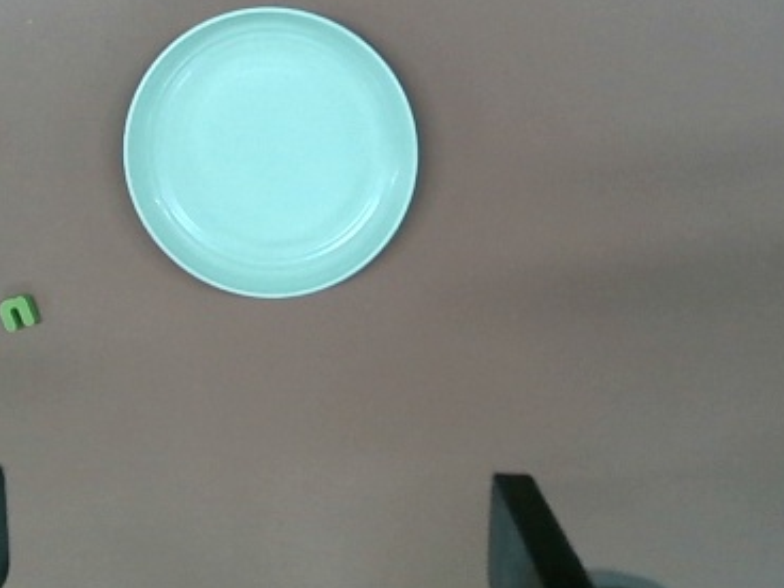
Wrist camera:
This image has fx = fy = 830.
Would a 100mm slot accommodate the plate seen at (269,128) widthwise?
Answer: No.
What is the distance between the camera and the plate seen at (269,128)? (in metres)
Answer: 0.571m.
